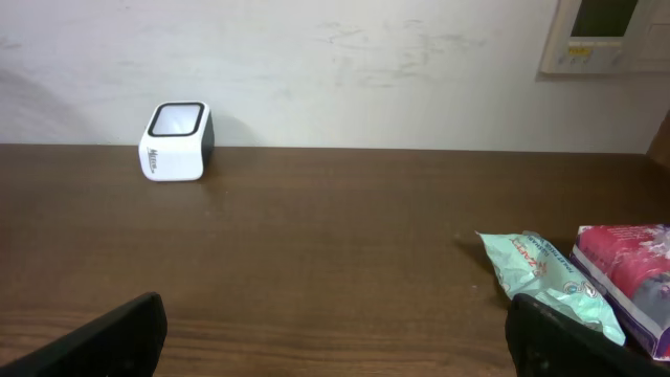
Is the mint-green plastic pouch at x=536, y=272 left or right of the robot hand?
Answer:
right
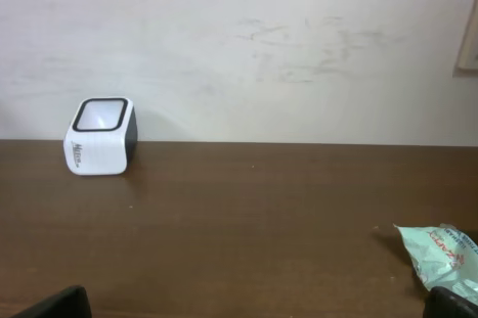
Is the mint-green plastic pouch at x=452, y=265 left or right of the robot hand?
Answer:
right
